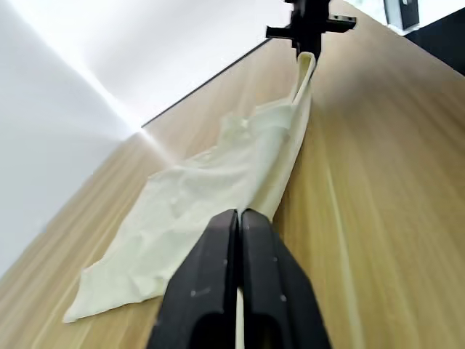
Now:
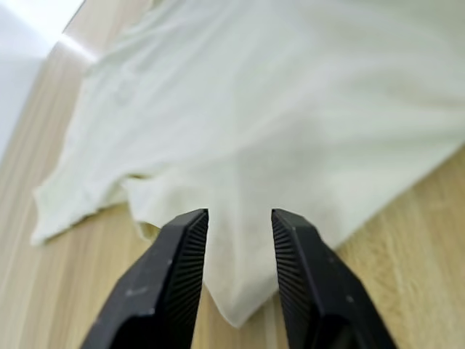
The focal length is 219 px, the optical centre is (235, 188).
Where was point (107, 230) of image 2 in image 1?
hidden
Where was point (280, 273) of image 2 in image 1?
on the gripper
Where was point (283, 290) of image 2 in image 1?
on the gripper
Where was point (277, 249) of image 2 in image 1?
on the gripper
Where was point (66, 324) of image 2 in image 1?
out of view
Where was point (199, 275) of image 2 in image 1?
on the gripper
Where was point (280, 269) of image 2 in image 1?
on the gripper
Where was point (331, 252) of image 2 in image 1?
on the gripper
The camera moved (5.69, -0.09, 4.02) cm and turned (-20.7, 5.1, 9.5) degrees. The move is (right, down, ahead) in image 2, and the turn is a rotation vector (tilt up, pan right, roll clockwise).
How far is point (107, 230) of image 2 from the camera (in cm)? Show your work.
Same point in image 1: hidden, so can't triangulate
Estimated depth ≈ 20.6 cm
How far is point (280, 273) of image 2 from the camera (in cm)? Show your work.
Same point in image 1: it moves with the camera, so can't triangulate
Estimated depth ≈ 8.5 cm
